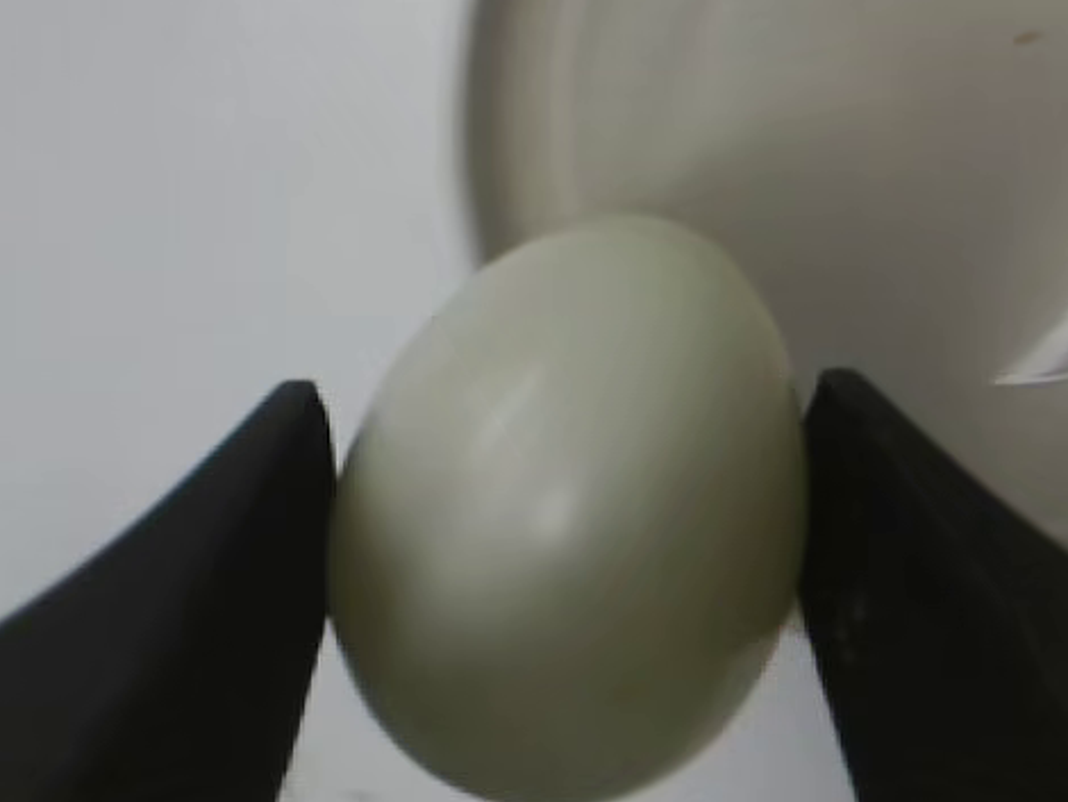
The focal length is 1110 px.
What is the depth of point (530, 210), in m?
0.209
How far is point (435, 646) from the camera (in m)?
0.100
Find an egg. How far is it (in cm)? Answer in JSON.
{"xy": [571, 505], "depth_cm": 9.9}
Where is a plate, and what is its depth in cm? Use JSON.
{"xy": [919, 32], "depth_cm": 18.7}
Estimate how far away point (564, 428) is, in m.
0.102
